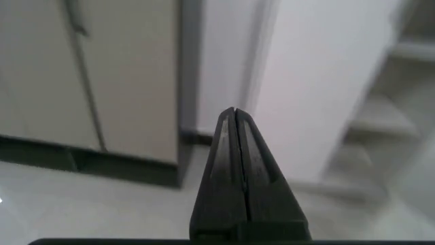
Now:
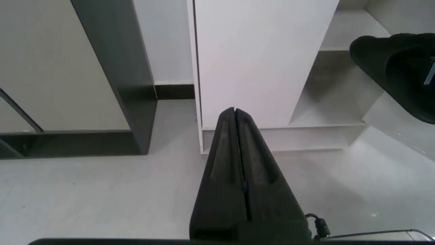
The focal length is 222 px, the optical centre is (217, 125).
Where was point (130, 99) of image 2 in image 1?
[183, 135]
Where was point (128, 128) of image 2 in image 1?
[175, 161]
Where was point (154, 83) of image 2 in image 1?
[197, 128]
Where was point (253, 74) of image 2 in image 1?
[291, 130]
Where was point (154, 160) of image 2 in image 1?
[187, 194]
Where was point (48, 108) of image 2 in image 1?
[120, 131]
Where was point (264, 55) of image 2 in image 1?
[303, 116]
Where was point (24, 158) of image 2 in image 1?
[78, 172]
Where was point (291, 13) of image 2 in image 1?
[329, 88]
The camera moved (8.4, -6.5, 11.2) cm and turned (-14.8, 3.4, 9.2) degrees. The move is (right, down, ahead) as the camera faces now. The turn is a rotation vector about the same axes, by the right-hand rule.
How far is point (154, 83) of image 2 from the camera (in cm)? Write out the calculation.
Same point in image 1: (197, 128)
Lens distortion: small
Corrected for the turn = (197, 128) rotated by (14.8, -3.4, -9.2) degrees = (179, 74)
Disparity in x = 179 - 154 = 25 px
Pixels from centre = 179 - 217 = -38 px
Depth = (focal length * move right - pixels from centre * move ahead) / disparity = (222 * 8.4 - (-38) * 11.2) / 25 = (1864.8 - (-425.6)) / 25 = 2290.4 / 25 = 91.6 cm
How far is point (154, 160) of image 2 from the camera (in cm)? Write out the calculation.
Same point in image 1: (187, 194)
Lens distortion: small
Corrected for the turn = (187, 194) rotated by (14.8, -3.4, -9.2) degrees = (182, 140)
Disparity in x = 182 - 154 = 28 px
Pixels from centre = 182 - 217 = -35 px
Depth = (focal length * move right - pixels from centre * move ahead) / disparity = (222 * 8.4 - (-35) * 11.2) / 28 = (1864.8 - (-392)) / 28 = 2256.8 / 28 = 80.6 cm
